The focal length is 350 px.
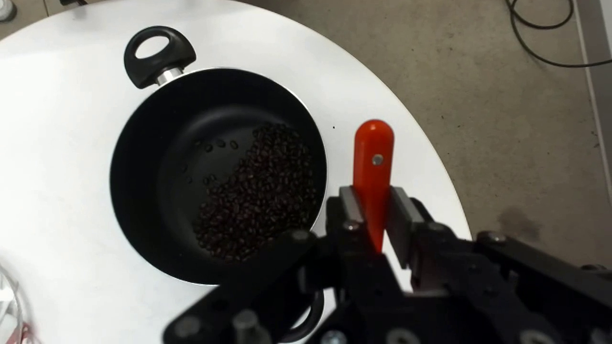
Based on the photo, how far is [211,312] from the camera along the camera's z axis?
88mm

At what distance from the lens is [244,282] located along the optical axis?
0.325 ft

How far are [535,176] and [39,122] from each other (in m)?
1.438

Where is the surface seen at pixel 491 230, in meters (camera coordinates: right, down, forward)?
(0.662, 0.206, 1.254)

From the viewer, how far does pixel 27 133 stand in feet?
1.686

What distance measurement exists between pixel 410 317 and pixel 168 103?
41.4cm

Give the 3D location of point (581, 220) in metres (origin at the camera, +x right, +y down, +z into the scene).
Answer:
(0.975, 0.170, 1.244)

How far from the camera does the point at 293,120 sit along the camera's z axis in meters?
0.465

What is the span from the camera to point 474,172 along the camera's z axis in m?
1.279

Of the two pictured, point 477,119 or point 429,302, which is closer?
point 429,302

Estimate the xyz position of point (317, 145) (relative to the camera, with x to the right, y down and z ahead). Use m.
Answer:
(0.014, -0.033, 0.419)

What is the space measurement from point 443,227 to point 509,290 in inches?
1.67

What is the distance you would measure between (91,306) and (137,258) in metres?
0.086

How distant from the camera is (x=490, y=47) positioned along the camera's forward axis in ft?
4.450

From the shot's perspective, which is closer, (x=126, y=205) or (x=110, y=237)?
(x=126, y=205)

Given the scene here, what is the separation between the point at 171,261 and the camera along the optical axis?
415 millimetres

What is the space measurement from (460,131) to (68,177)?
1224 mm

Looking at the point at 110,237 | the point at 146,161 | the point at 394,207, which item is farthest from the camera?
the point at 110,237

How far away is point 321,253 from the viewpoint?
121mm

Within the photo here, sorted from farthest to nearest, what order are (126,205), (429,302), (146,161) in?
1. (146,161)
2. (126,205)
3. (429,302)

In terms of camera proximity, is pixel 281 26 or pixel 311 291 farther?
pixel 281 26

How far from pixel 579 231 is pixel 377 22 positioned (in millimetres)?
1065

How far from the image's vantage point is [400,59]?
1357 mm
